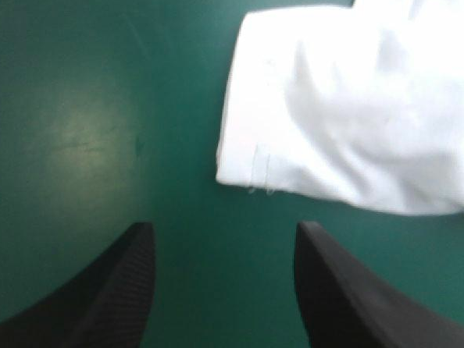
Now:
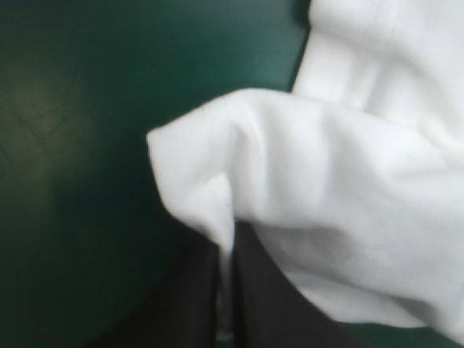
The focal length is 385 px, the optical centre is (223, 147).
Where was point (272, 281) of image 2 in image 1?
on the gripper
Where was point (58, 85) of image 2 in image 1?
[178, 15]
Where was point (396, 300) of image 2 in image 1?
[409, 185]
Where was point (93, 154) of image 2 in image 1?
[195, 65]
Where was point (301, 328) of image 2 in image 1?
on the gripper
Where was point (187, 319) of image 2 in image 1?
on the gripper
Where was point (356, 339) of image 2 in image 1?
on the gripper
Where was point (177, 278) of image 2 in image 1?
on the gripper
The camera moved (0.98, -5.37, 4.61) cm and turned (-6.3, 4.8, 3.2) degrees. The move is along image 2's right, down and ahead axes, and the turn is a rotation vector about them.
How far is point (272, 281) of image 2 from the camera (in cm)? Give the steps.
In image 1: it moves with the camera, so can't triangulate
Depth ~ 8.3 cm
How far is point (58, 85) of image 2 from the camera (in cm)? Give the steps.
In image 1: (178, 15)
Lens distortion: small
Without the rotation = (178, 15) rotated by (6.3, -4.8, -3.2) degrees = (133, -33)
Shift in y = -33 - 85 = -118 px
Pixels from centre = -33 - 147 = -180 px
Depth = (focal length * move down - pixels from centre * move ahead) / shift = (385 * (-5.37) - (-180) * 4.61) / (-118) = (-2067.45 - (-829.8)) / (-118) = -1237.65 / (-118) = 10.5 cm
